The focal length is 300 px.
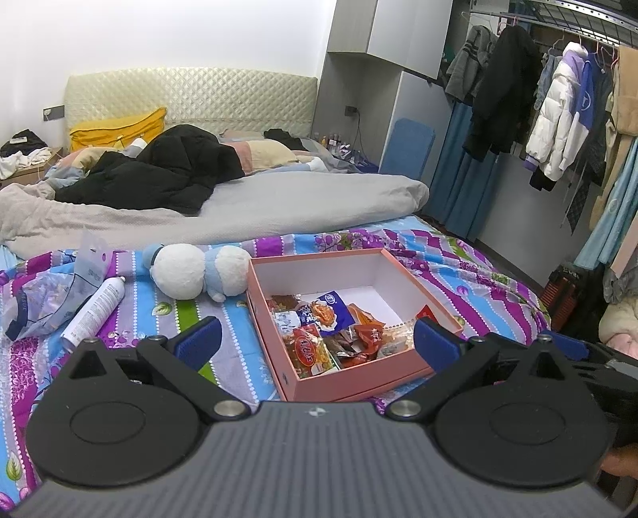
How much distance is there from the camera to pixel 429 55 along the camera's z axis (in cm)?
183.6

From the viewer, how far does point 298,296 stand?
27.87 inches

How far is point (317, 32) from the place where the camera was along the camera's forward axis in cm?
186.9

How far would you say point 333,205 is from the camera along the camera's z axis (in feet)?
3.431

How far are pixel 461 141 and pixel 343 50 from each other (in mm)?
1324

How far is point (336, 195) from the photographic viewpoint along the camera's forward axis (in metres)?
1.120

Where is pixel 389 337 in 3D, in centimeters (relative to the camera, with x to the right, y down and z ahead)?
(15.2, 18.6, 61.8)

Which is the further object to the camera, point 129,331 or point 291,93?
point 291,93

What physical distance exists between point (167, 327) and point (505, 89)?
5.823 ft

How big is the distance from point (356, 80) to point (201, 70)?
1.249 meters

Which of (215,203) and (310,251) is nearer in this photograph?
(310,251)

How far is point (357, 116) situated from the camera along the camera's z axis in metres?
2.321

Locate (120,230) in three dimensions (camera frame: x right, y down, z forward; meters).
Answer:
(-0.546, -0.057, 0.691)

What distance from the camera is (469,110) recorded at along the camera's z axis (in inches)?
85.31

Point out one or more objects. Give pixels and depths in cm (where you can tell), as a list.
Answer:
- grey duvet (279, 203): 98.5 cm
- clear plastic bag (48, 295)
- white spray can (96, 309): 47.5 cm
- pink open box (361, 385): 44.6 cm

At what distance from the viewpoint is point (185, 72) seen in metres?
1.558

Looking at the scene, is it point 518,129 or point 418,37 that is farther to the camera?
point 418,37

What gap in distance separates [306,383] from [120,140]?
175.3 cm
